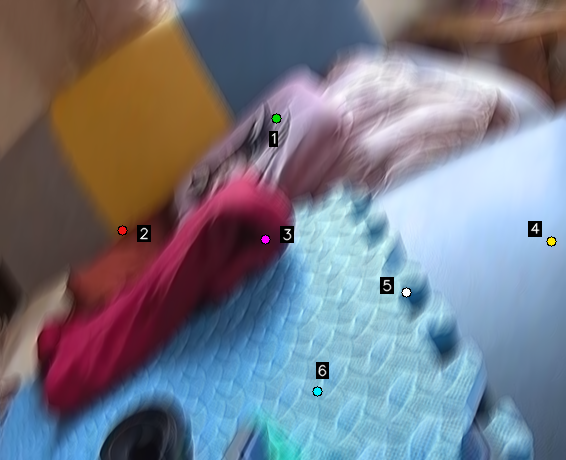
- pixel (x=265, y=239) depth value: 35 cm
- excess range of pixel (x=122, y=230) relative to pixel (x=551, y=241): 72 cm
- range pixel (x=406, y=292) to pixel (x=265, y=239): 13 cm
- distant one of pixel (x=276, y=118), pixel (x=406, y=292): pixel (x=276, y=118)
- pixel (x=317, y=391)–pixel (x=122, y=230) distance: 85 cm
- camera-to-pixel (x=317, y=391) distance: 24 cm
